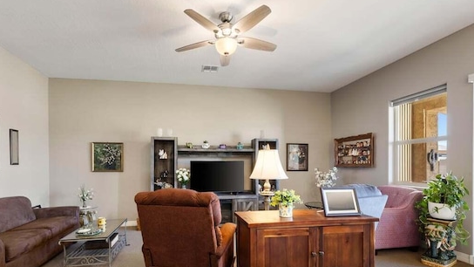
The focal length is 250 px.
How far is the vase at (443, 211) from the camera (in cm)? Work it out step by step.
Edge pixels: (427, 209), (456, 213)
True size ~ 34.8 cm
Size in pixels = sqrt((456 - 427)**2 + (213 - 209)**2) = 29 px
Distance from the camera = focal length * true size / size in pixels = 250 * 34.8 / 29 = 300.0 cm
